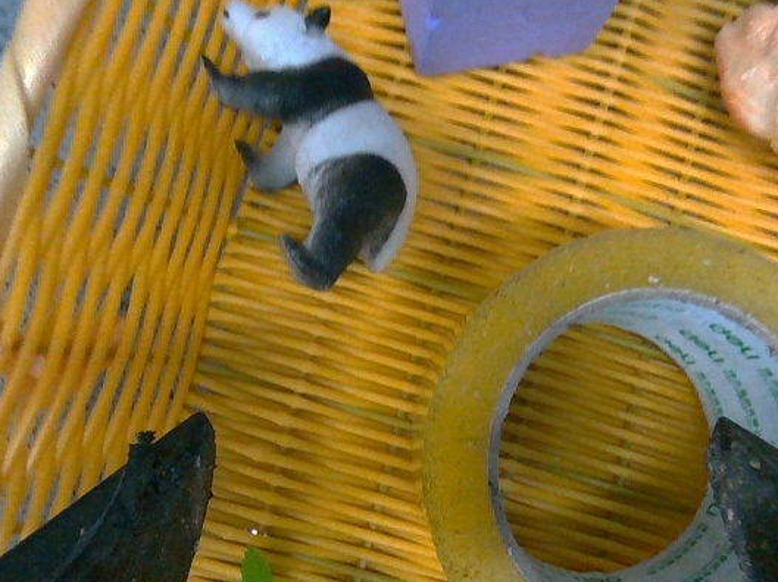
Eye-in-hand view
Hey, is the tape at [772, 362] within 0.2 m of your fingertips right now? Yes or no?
Yes
